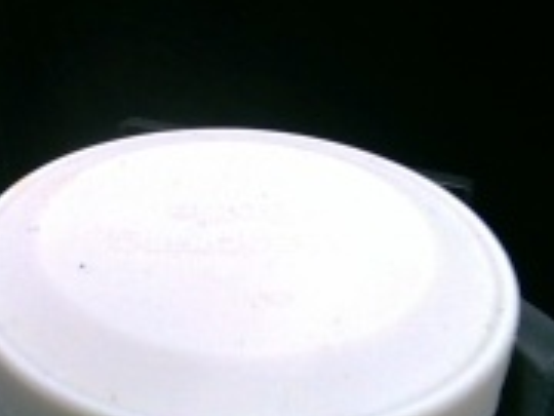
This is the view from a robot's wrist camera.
Query: What's the z-distance of the spot at (306, 180) from the camera in cm?
Result: Approx. 8.8 cm
Query: Give the pixel coordinates of the lid.
Result: (238, 294)
Query: If I drew a straight line from the spot at (500, 300) to the spot at (226, 315), how long would it be in cm?
Result: Approx. 2.8 cm
